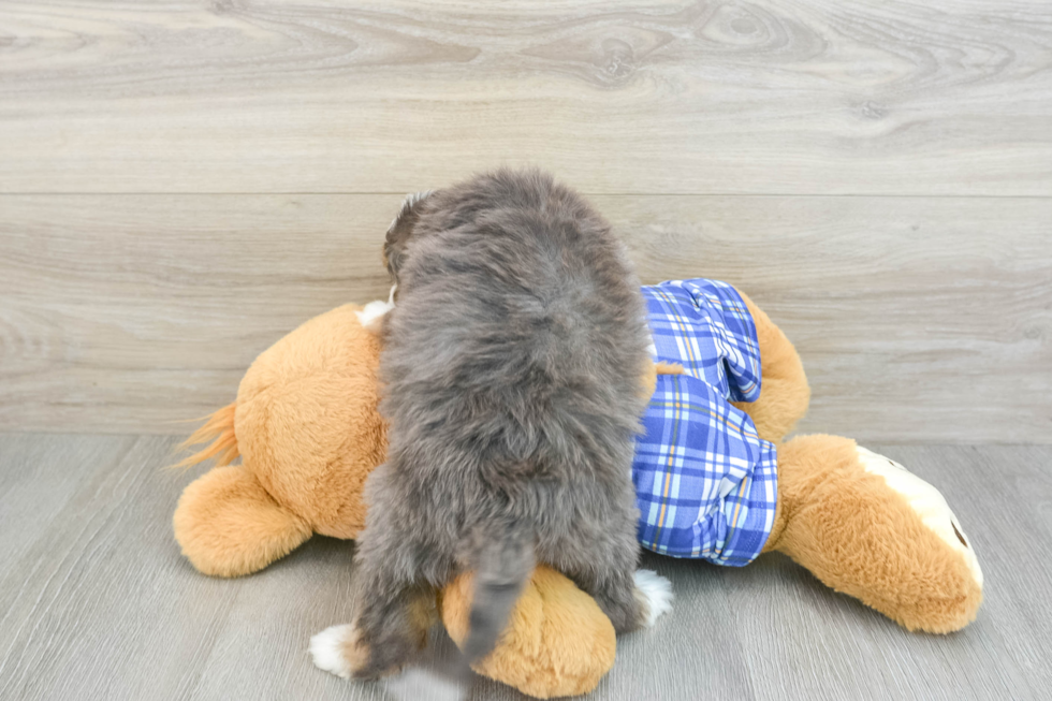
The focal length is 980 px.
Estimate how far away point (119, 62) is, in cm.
74.7
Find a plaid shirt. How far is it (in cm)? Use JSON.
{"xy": [703, 429], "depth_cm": 63.2}
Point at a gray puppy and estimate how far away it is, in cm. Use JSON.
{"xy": [500, 419], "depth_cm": 54.8}
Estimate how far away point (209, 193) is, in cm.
77.9
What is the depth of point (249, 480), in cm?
71.6
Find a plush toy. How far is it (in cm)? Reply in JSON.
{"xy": [676, 480], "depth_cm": 62.7}
